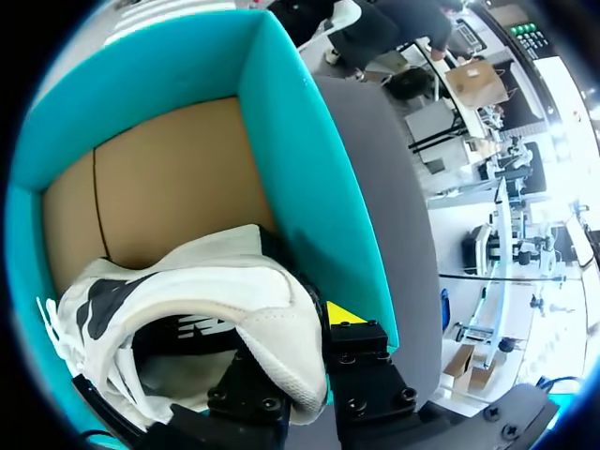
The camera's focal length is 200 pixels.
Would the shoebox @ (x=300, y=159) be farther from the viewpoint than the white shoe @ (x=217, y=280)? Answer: Yep.
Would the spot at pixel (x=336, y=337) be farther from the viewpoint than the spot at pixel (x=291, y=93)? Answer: Nope.
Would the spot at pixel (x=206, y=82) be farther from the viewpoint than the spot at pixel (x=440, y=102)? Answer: Nope.
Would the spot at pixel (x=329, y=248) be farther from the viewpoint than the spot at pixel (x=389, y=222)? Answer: Nope.
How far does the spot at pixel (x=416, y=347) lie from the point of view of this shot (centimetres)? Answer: 35.0
